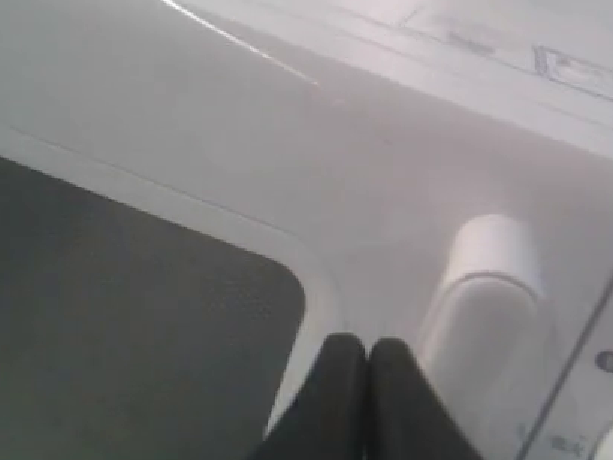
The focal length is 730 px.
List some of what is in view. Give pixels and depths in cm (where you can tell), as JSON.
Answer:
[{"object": "window", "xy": [72, 299]}, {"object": "vertical bar handle", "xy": [491, 299], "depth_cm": 13.6}]

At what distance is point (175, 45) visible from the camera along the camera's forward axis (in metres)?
0.159

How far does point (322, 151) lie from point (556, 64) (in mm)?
113

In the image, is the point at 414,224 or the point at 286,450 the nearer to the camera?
the point at 286,450

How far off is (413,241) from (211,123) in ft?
0.169

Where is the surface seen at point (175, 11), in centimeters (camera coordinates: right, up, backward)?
(-2.8, 4.7, -15.8)

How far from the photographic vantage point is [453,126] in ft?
0.500

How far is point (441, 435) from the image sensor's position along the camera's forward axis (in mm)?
86

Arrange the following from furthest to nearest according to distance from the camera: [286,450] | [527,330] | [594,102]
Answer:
[594,102]
[527,330]
[286,450]

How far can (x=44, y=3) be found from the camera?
16.3cm

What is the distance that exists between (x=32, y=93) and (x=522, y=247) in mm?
114

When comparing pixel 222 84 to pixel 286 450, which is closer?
pixel 286 450

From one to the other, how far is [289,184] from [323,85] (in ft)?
0.078

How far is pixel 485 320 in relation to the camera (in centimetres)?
13.7

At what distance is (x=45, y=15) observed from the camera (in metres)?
0.164

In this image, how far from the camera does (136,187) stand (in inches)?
6.88

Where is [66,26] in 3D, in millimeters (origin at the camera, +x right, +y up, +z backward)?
(-52, 44, -164)

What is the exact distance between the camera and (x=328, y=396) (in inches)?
3.80
